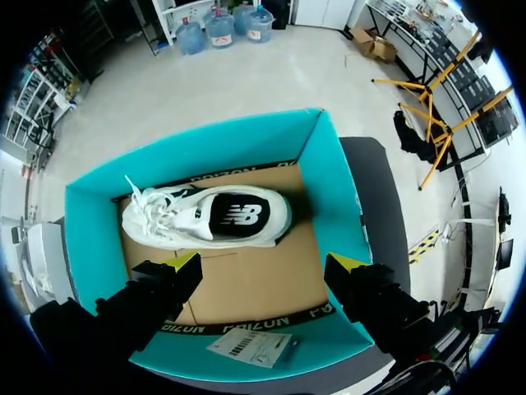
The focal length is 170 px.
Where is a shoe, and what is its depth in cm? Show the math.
Position in the image: (179, 217)
Edges: (204, 248), (209, 187)
Size in pixels = √((209 - 204)² + (248 - 187)²) = 61 px
Actual size ≈ 7.2 cm
Depth = focal length · actual size / size in pixels = 170 · 7.2 / 61 = 20.1 cm
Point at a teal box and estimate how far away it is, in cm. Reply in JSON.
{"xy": [300, 136], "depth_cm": 21.5}
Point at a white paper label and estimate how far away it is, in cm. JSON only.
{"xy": [265, 343], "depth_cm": 18.0}
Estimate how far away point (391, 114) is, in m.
1.274
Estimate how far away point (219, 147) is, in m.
0.204
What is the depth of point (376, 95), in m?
1.310
